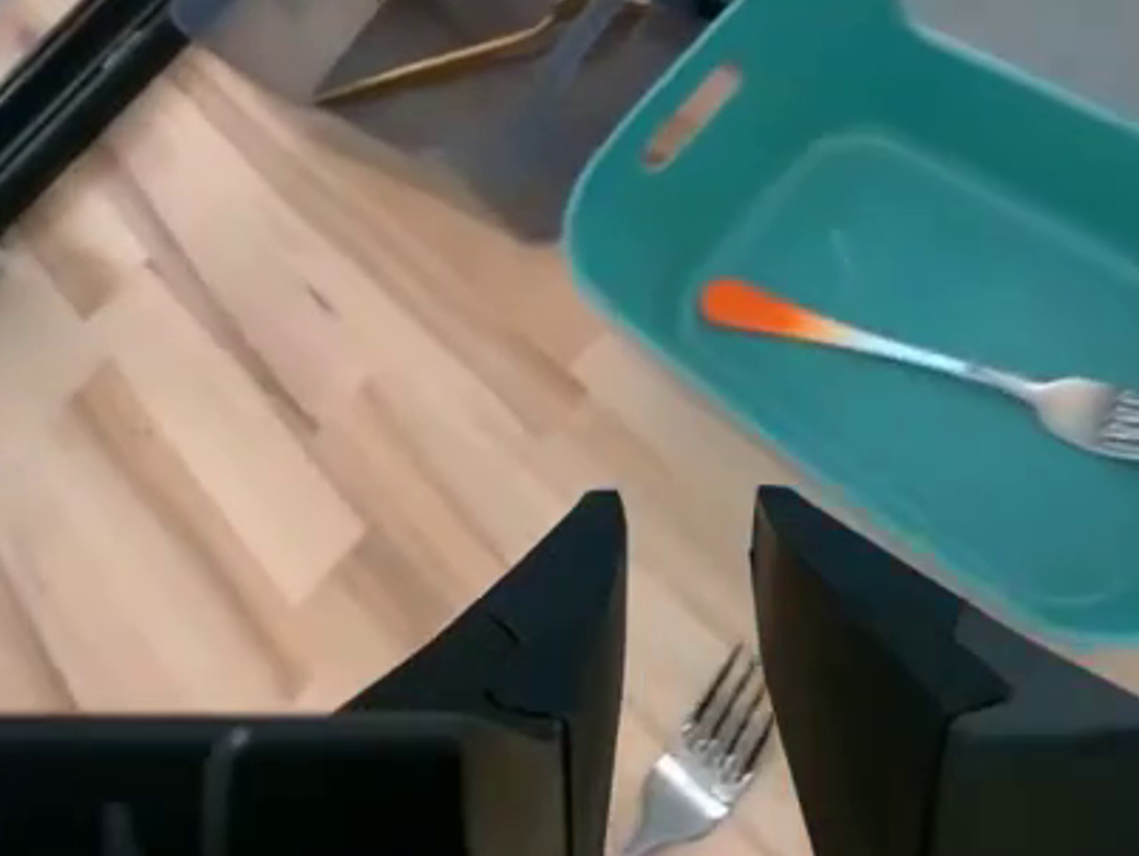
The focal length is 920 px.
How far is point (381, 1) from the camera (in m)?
0.464
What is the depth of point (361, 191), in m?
0.426
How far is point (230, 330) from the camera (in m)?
0.419
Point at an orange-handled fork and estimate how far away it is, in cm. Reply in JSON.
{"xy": [1131, 426], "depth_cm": 27.1}
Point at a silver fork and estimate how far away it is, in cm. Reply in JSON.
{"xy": [704, 775], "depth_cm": 28.2}
